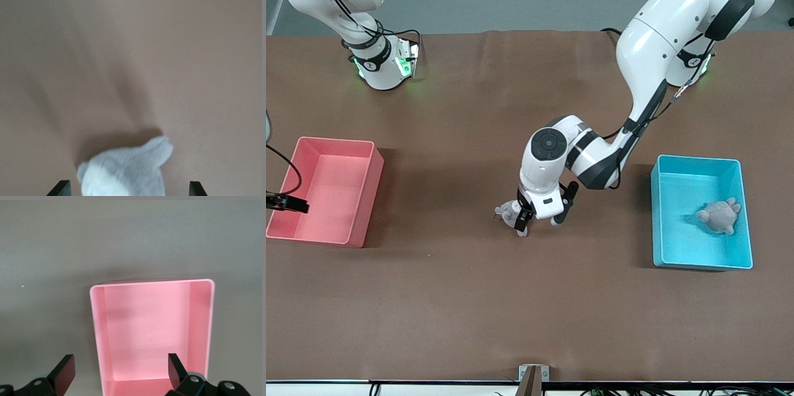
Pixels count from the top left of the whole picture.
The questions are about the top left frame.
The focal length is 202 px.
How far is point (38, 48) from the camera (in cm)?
20.0
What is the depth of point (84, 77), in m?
0.212
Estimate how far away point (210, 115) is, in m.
0.242
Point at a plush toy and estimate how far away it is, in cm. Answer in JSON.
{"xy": [124, 195], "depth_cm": 17.9}
